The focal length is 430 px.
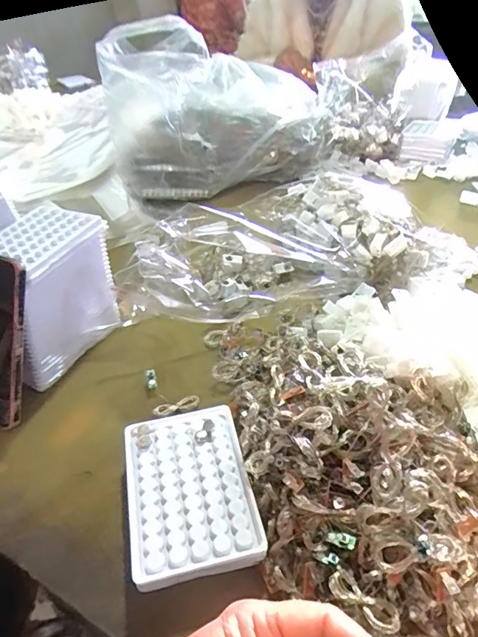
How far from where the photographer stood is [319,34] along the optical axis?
4.205 ft

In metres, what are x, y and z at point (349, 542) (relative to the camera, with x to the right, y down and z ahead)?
(0.078, 0.158, 0.303)

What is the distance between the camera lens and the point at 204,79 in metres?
0.746

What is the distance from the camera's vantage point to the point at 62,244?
435mm

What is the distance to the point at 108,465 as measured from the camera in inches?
15.29

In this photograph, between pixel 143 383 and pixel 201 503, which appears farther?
pixel 143 383

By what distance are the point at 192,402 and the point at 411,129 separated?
2.532 feet

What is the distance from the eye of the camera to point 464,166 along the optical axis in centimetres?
82.8

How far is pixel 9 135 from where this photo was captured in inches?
39.91

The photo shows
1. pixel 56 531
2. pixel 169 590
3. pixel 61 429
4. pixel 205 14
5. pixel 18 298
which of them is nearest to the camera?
pixel 169 590

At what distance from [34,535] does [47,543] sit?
0.014 m

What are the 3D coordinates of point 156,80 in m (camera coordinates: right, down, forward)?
(-0.131, -0.380, 0.685)

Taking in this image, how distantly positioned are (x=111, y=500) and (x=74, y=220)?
291 mm

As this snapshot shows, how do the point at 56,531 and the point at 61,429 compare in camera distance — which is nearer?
the point at 56,531

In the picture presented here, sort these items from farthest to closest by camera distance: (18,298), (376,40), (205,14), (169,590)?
1. (205,14)
2. (376,40)
3. (18,298)
4. (169,590)

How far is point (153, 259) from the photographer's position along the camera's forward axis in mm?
412

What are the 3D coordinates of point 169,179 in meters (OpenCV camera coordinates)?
(-0.123, -0.245, 0.755)

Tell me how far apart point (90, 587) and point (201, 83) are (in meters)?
0.737

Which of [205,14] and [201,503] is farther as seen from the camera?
[205,14]

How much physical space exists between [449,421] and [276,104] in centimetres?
64.5

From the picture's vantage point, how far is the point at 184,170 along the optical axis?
0.753 m

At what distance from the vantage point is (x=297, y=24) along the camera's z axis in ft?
4.215

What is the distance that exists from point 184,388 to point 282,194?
1.056 feet
